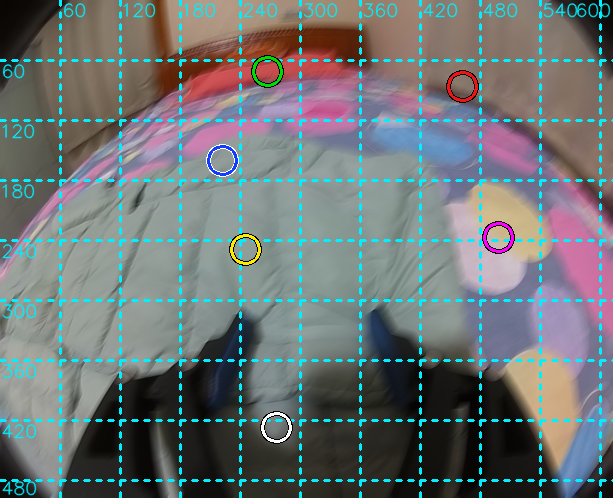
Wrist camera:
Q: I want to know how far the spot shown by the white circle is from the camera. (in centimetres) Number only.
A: 7.8
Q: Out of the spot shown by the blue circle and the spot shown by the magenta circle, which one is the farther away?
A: spot shown by the blue circle
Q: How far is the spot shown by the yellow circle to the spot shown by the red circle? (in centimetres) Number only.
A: 83.1
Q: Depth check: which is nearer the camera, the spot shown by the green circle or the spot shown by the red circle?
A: spot shown by the red circle
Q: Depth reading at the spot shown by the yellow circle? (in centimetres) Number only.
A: 14.0
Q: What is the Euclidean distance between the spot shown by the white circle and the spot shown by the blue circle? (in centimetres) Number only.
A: 22.9
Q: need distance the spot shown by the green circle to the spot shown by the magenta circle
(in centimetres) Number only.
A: 123.5
